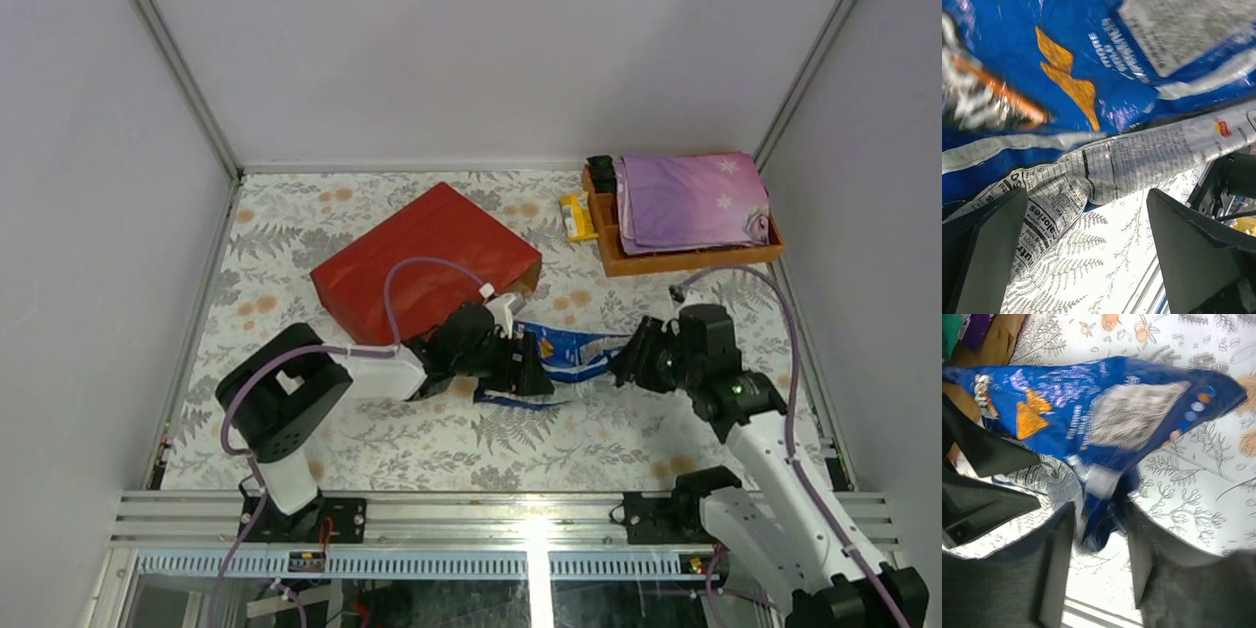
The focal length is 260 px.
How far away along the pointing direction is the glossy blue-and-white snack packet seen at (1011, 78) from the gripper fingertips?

1.6 in more.

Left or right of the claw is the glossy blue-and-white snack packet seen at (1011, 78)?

That's left.

